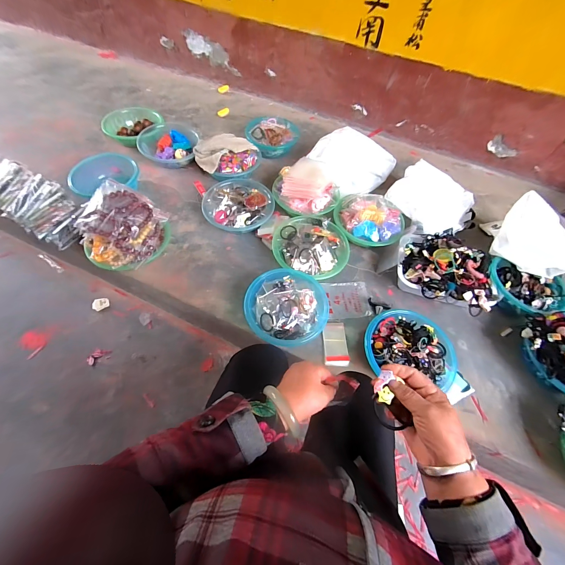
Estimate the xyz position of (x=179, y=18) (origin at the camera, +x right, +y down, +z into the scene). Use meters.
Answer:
(-0.497, -1.280, 1.303)

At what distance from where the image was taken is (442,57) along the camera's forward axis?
104.1 cm

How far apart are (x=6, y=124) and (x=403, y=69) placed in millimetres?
1695

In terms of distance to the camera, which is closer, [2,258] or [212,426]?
[212,426]

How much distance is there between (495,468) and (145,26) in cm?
231.3

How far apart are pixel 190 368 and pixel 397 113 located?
139.1 centimetres

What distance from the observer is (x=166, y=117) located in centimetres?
126.4

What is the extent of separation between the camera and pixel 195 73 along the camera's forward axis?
1489 millimetres

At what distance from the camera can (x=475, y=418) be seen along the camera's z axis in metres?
0.68

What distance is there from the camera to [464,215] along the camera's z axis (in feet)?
3.34

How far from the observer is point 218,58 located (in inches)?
54.44

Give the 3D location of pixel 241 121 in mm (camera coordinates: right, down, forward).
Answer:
(-199, -790, 1318)

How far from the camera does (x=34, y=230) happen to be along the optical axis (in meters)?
0.85

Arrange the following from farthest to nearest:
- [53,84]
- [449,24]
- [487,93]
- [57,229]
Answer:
[53,84]
[487,93]
[449,24]
[57,229]

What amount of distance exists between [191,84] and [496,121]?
1.49 meters

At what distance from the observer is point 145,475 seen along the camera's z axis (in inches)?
10.84

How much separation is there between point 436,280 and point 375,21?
1.05m

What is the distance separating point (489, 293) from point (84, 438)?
1.21 m

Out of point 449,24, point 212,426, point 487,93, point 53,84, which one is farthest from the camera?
point 53,84

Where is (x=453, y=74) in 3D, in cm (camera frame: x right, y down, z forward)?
(67.7, -82.5, 106.7)

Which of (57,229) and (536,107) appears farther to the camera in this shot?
(536,107)

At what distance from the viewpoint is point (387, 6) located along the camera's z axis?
1.00 meters

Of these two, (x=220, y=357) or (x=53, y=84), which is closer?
(x=220, y=357)
